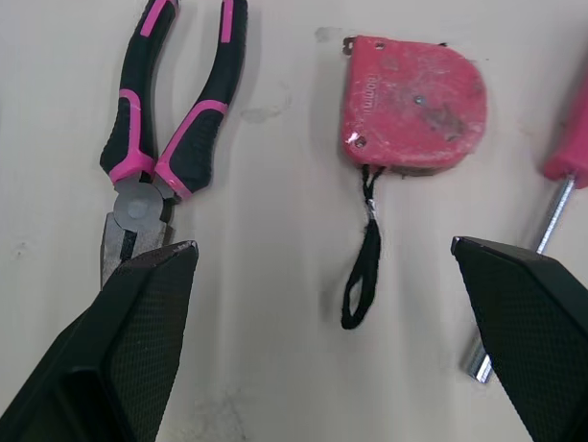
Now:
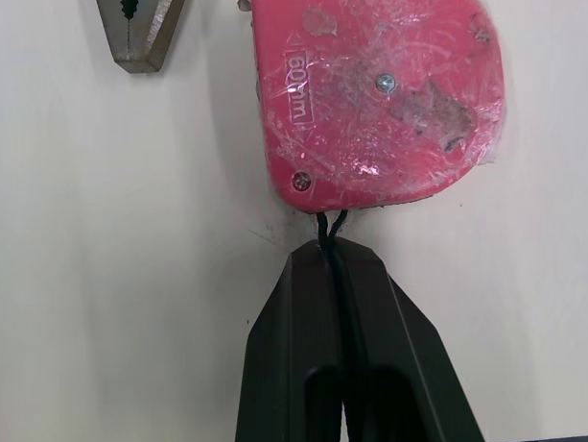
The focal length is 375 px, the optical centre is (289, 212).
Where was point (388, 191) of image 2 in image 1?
moved
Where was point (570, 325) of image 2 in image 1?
out of view
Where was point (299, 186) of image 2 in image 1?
moved
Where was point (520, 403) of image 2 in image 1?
out of view
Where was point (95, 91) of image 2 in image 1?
hidden
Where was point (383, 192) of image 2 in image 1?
moved
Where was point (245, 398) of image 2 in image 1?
on the gripper
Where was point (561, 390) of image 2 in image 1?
out of view
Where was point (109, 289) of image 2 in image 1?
out of view
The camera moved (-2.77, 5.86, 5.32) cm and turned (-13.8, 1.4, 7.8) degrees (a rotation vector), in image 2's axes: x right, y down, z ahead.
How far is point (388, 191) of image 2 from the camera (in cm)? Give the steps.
Same point in image 1: it moved, so can't triangulate
Estimated depth ≈ 8.5 cm
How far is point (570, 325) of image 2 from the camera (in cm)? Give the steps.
Same point in image 1: out of view, so can't triangulate
Estimated depth ≈ 9.9 cm
